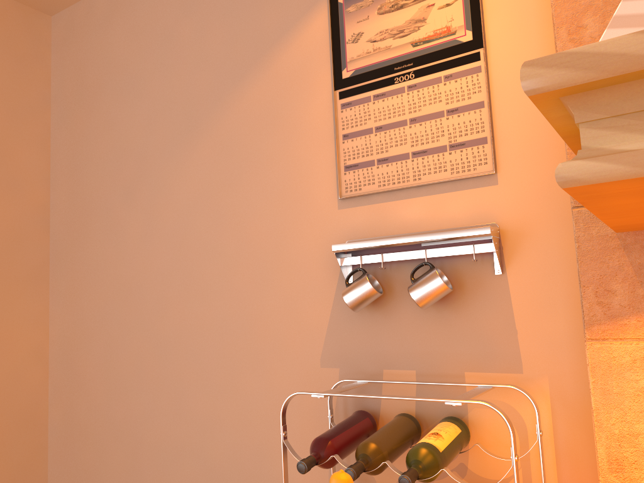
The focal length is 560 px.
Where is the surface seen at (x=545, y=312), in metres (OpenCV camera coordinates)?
(0.48, 0.15, 1.20)

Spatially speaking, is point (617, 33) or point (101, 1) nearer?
point (617, 33)

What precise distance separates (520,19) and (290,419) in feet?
3.82

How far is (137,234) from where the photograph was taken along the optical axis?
1.94 m

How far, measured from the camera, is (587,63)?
0.53 meters

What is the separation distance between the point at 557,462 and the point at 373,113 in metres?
0.92

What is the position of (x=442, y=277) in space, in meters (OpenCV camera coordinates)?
(0.28, 0.08, 1.30)

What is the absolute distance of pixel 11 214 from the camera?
211 cm

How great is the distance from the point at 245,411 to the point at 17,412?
101cm

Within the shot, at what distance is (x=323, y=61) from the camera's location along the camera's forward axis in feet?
5.12

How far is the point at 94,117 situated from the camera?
6.98 feet

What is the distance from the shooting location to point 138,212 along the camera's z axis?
1.95 m

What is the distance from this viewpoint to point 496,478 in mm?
1229

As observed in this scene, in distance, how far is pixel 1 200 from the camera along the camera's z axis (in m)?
2.09

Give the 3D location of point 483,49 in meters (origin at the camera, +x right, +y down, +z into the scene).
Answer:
(0.38, -0.45, 1.30)

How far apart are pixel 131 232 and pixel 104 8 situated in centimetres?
90

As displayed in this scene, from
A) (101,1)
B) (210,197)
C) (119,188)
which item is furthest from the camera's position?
(101,1)

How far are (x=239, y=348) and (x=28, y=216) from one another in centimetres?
111

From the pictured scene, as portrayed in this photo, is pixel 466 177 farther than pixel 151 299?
No

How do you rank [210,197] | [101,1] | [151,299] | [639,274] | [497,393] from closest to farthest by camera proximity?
[639,274], [497,393], [210,197], [151,299], [101,1]

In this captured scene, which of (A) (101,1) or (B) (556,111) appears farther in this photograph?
(A) (101,1)

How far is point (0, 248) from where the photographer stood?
207cm

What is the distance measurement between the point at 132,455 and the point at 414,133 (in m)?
1.40
